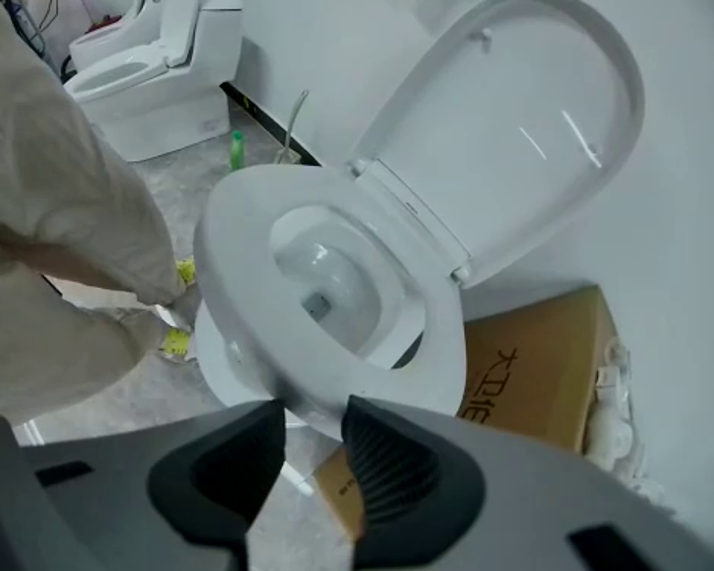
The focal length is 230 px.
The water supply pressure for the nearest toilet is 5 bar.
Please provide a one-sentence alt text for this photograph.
A gripper is positioned in front of a white toilet while a person in light-coloured trousers stands nearby.
Quick one: depth of pixel (251, 136)?
About 97.7 cm from the camera.
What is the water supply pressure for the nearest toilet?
5 bar
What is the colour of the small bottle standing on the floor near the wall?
Green
Would the bowl at (230, 369) be more than 40 cm from the camera in this shot? (yes/no)
No
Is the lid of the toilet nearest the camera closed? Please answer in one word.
No
